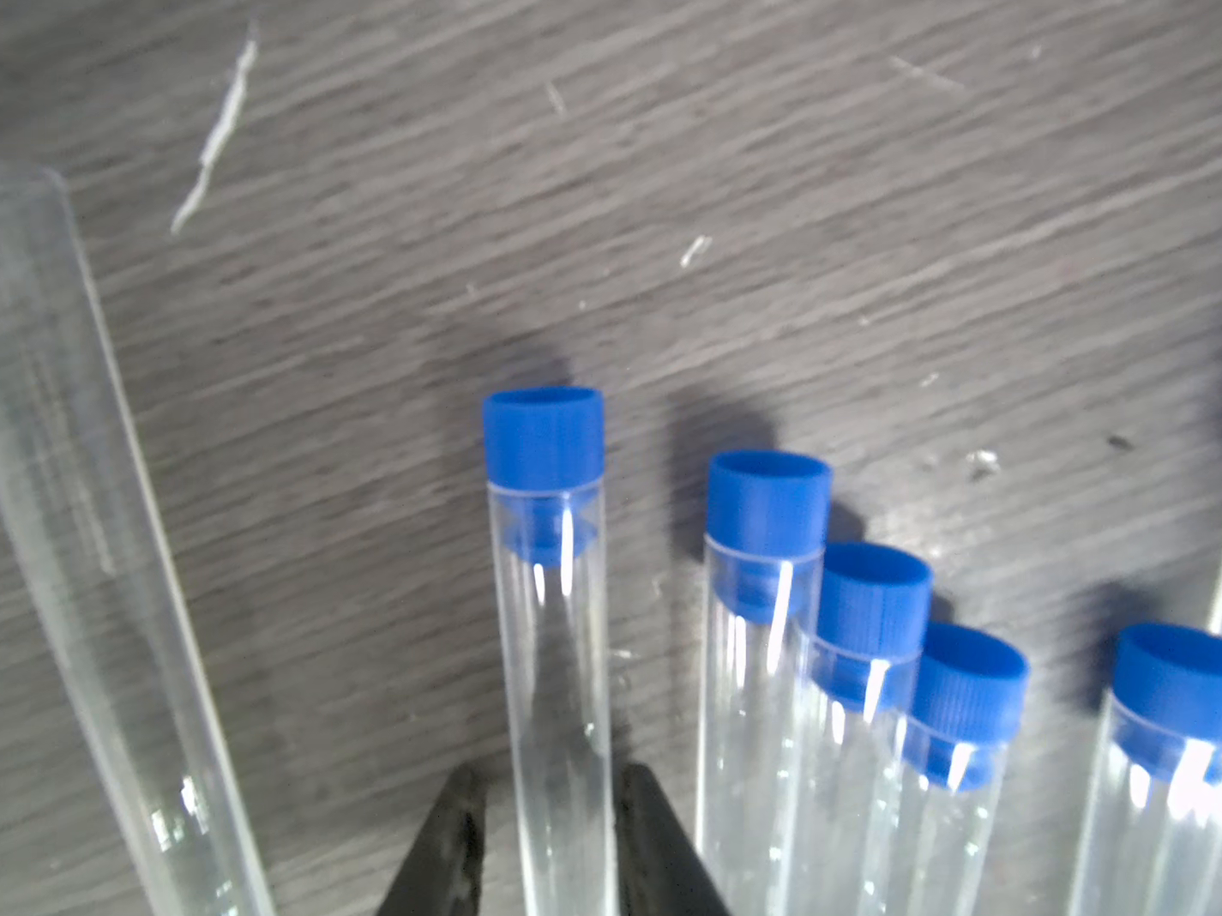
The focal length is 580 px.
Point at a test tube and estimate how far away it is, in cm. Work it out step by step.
Position in the image: (567, 813)
Edge pixels: (507, 700), (607, 696)
Size in pixels = √((607 − 507)² + (700 − 696)²) = 100 px
Physical size ≈ 1.5 cm
Depth = focal length × physical size / size in pixels = 580 × 1.5 / 100 = 8.7 cm
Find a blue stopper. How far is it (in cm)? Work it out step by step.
Position in the image: (1190, 681)
Edge pixels: (1176, 736), (1200, 631)
Size in pixels = √((1200 − 1176)² + (736 − 631)²) = 108 px
Physical size ≈ 1.6 cm
Depth = focal length × physical size / size in pixels = 580 × 1.6 / 108 = 8.6 cm
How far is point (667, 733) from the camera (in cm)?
9.5
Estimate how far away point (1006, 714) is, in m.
0.080
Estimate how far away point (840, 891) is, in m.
0.099
